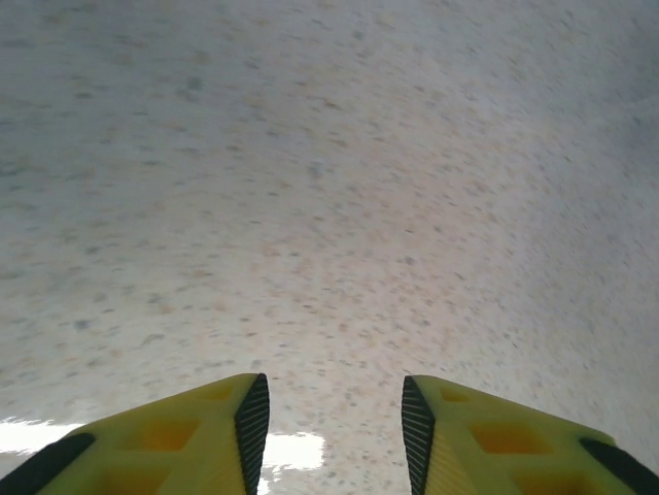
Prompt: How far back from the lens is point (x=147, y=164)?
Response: 0.159 m

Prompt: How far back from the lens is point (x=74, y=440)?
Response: 0.061 m

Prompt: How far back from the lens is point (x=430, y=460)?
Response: 0.071 m

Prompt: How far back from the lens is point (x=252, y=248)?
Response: 0.181 m

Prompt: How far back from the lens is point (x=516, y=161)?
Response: 0.255 m

